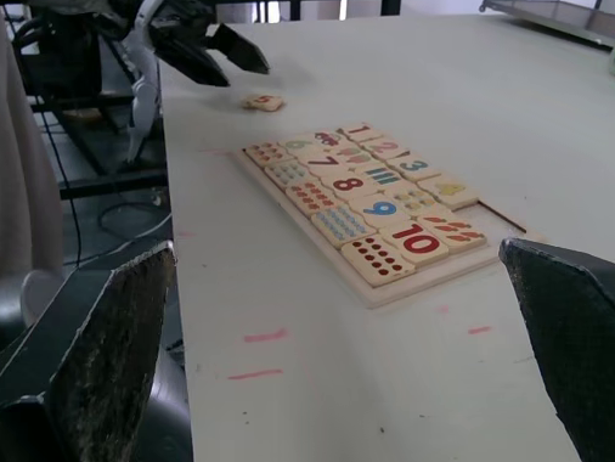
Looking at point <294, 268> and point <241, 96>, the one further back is point <241, 96>.
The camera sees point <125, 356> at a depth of 0.075 m.
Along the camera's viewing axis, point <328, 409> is 0.190 m out.
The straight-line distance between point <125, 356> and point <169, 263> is 0.027 m.
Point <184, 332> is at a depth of 0.223 m.
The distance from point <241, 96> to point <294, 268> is 0.287 m.
